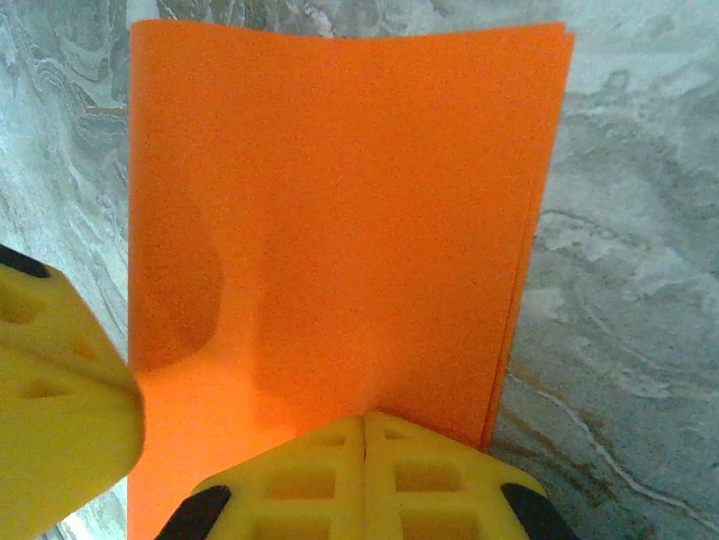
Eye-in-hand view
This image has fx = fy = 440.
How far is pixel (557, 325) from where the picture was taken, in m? It's 0.068 m away.
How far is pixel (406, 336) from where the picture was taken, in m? It's 0.083 m away.
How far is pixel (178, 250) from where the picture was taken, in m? It's 0.104 m away.
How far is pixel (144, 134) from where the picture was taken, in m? It's 0.100 m away.
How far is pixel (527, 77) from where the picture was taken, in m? It's 0.065 m away.
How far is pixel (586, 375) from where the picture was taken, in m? It's 0.066 m away.
